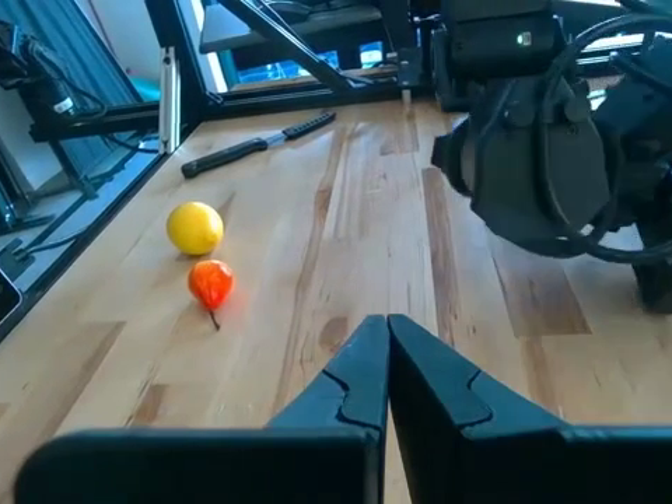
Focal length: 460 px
**Checking: how far is the surface at 494,242 from my camera right now (cm)? Just the number.**
34.0

**Tell me if the surface at 212,122 is farther away than the surface at 213,272. Return a boolean.**
True

**So how far away from us is the surface at 46,175 in this picture (cm)? Just the number.**
271.7

